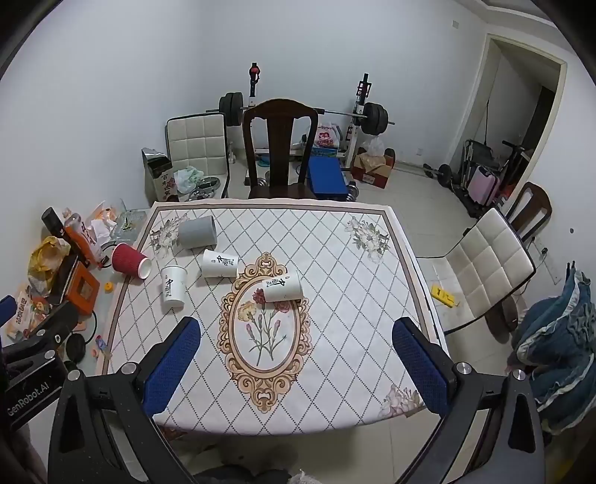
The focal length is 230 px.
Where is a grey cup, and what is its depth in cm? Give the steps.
Location: (199, 232)
Edges: (195, 219), (198, 247)
Span in the image = √((198 − 195)² + (247 − 219)²) = 28 px
Actual span ≈ 7.3 cm
Distance = focal length × actual span / span in the image = 230 × 7.3 / 28 = 60.0 cm
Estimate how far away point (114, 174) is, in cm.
70.8
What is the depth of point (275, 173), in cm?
126.1
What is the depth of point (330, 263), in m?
0.608
